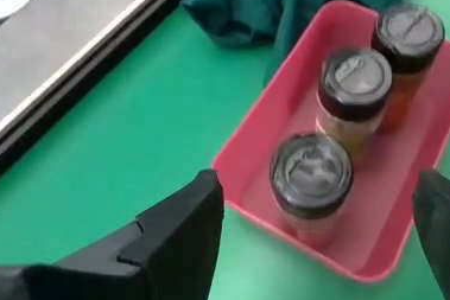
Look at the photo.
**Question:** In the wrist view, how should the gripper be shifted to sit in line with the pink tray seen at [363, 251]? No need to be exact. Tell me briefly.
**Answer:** About 5 cm right and 13 cm down.

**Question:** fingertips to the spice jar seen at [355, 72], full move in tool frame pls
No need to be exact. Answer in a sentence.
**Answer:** Shift 3 cm right, 1 cm up and 13 cm forward.

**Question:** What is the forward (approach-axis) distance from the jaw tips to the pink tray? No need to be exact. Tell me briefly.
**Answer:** 14 cm in the pointing direction.

